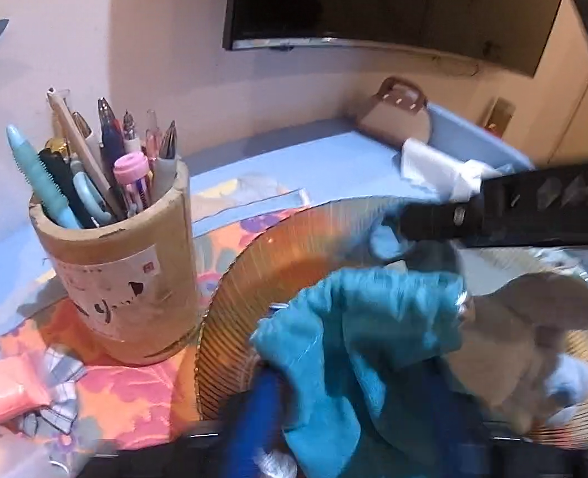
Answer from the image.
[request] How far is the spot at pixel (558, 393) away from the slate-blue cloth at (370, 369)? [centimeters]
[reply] ~14.4cm
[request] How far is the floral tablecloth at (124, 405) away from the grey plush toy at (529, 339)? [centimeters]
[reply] ~26.1cm
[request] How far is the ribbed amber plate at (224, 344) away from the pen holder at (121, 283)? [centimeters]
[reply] ~6.5cm
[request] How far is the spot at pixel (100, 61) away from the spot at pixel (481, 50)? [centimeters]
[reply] ~62.7cm
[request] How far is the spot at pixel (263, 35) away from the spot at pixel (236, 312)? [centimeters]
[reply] ~25.1cm
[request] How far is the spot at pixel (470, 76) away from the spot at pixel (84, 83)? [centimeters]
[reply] ~87.7cm
